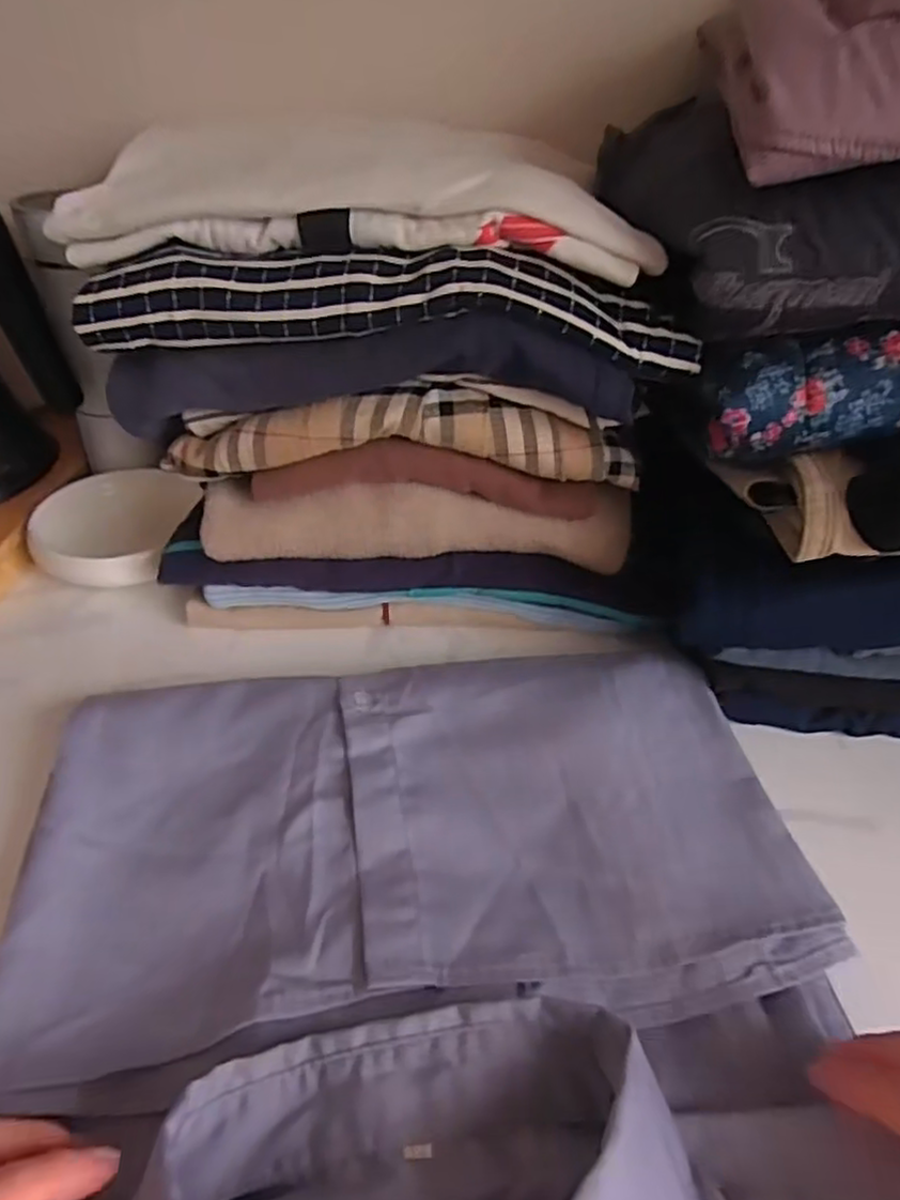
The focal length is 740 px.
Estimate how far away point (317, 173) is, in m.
0.361
